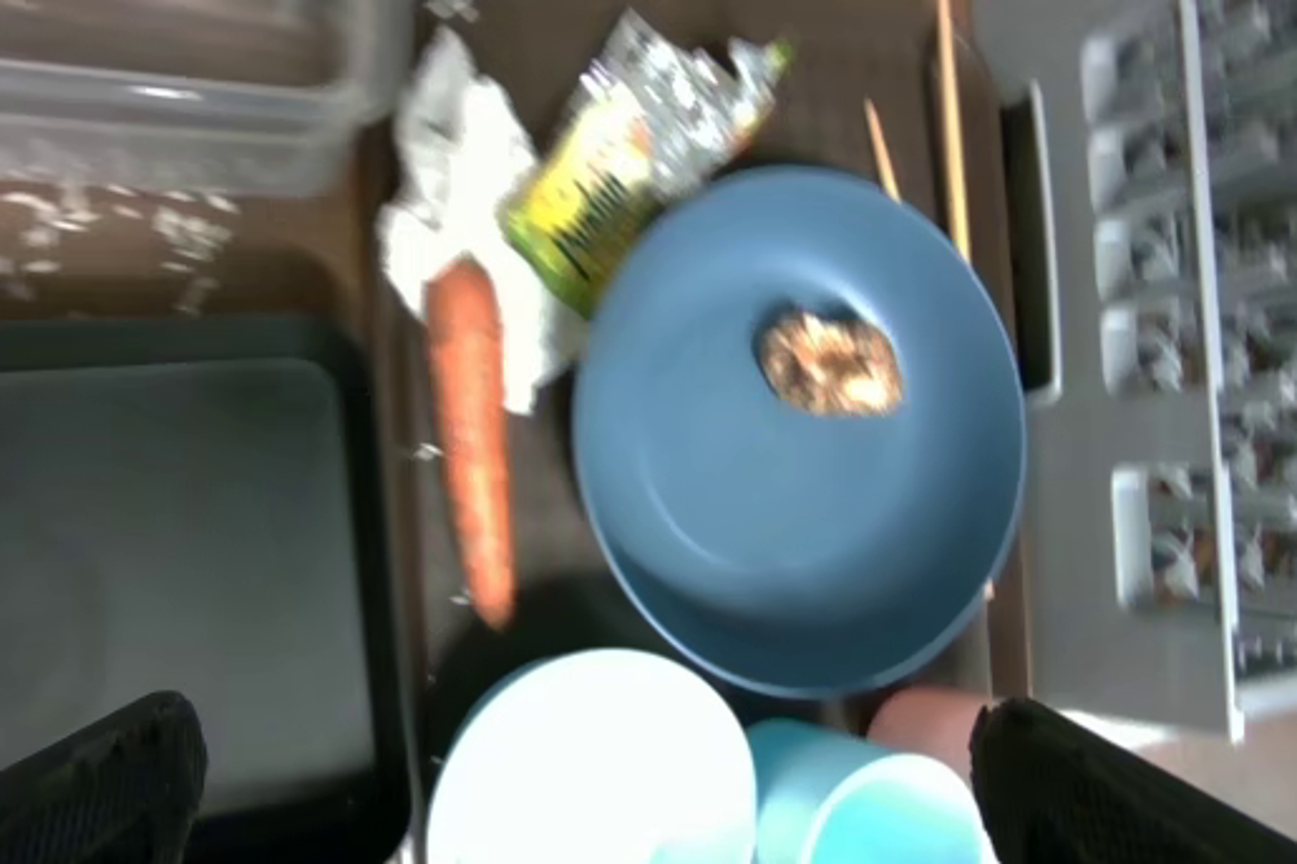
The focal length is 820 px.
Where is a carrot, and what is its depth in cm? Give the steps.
Position in the image: (464, 308)
Edge pixels: (458, 263), (489, 622)
Span in the image = √((489 - 458)² + (622 - 263)²) = 360 px
Real span ≈ 13.1 cm
Distance from the camera = focal length × real span / span in the image = 820 × 13.1 / 360 = 29.8 cm
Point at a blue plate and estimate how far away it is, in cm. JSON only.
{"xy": [804, 530], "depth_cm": 36.4}
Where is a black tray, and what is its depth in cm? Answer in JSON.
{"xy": [81, 489], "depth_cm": 27.0}
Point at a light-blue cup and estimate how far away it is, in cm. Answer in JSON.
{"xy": [867, 807], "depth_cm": 31.7}
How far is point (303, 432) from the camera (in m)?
0.29
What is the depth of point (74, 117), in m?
0.21
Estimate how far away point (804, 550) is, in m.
0.36
